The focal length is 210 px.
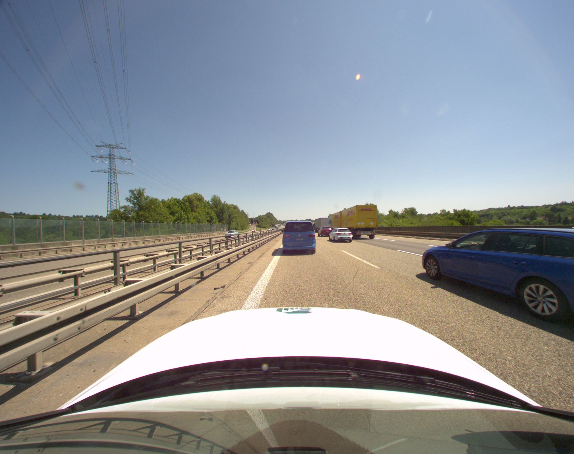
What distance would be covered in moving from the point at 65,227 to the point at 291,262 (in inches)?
1092

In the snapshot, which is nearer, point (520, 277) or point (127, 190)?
point (520, 277)

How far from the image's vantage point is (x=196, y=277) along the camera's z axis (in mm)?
5944

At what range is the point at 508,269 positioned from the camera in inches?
156

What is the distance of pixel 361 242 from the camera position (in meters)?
20.0

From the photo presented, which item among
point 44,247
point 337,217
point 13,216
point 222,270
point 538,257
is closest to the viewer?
point 538,257

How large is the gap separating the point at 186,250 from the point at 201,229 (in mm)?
50418

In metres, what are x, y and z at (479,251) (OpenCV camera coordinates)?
(4.06, 0.54, 4.62)

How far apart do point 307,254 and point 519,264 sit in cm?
850

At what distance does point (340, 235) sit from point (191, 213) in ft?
232

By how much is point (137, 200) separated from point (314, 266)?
76.3 m

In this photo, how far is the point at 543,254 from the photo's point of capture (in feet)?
11.4

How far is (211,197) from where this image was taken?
79503 mm

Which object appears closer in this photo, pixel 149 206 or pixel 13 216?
pixel 13 216

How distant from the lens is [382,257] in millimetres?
10368

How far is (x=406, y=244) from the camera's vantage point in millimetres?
17310

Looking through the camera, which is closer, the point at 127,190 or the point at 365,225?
the point at 365,225

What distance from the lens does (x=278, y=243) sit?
19.4 m

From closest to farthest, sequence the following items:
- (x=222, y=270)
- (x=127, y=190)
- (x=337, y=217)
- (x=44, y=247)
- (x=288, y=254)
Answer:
(x=222, y=270), (x=288, y=254), (x=44, y=247), (x=337, y=217), (x=127, y=190)

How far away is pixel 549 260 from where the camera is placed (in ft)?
11.1

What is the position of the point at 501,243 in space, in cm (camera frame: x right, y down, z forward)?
(413, 34, 422)

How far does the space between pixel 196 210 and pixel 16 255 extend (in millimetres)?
62925

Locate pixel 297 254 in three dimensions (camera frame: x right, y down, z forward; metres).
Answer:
(0.33, 1.56, 11.78)
